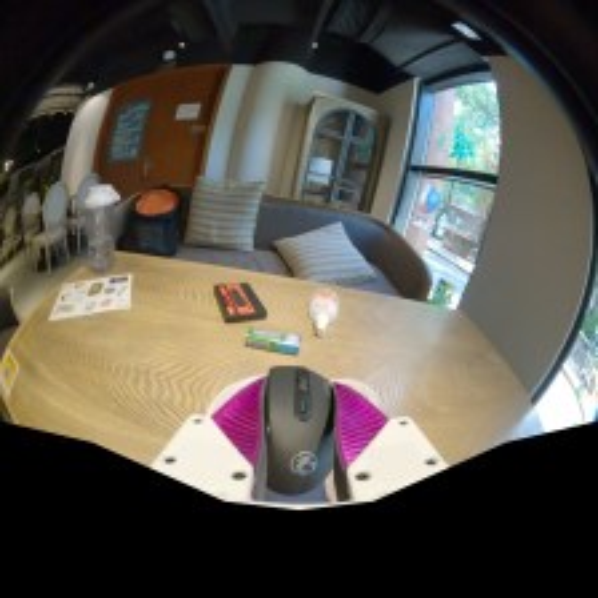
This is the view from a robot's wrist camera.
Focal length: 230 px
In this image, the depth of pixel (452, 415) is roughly 0.284 m.
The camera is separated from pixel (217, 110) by 1.845 m.
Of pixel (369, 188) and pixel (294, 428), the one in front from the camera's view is pixel (294, 428).
